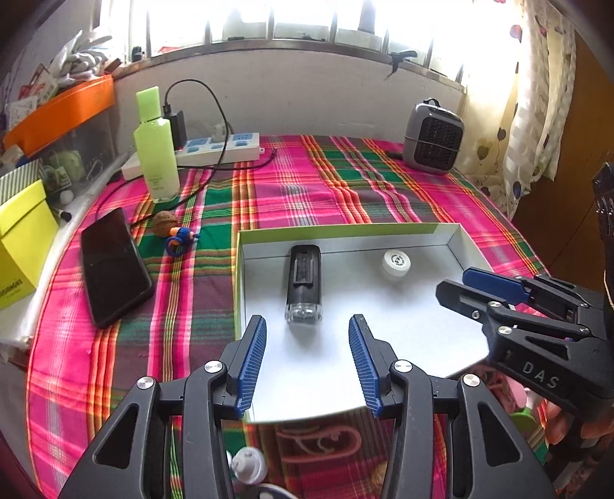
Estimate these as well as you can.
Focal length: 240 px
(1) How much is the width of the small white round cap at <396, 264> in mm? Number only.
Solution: 27
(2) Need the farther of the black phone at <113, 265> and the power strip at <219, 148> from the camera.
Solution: power strip
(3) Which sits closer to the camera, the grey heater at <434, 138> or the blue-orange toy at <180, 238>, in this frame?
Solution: blue-orange toy
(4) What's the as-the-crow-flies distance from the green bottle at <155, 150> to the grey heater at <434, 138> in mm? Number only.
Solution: 436
